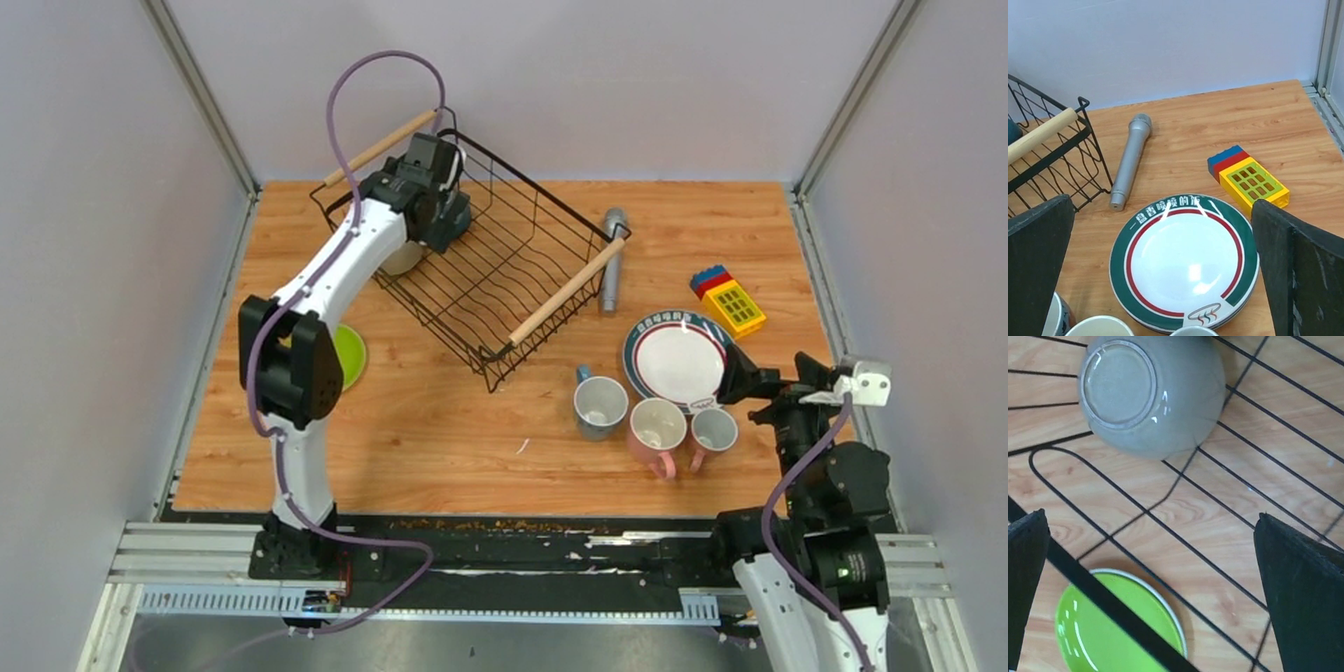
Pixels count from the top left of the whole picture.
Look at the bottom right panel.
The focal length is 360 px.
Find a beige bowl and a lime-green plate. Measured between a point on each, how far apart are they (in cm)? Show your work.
Beige bowl: pixel (1153, 386), depth: about 22.9 cm
Lime-green plate: pixel (1102, 639), depth: about 39.3 cm
Difference across the image: about 24.4 cm
Depth difference = 39.3 - 22.9 = 16.4 cm
Straight-line distance = sqrt(difference across the image^2 + depth difference^2) = sqrt(24.4^2 + 16.4^2) = 29.4 cm
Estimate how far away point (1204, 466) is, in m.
0.314
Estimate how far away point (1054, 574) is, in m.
0.419
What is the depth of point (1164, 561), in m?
0.350
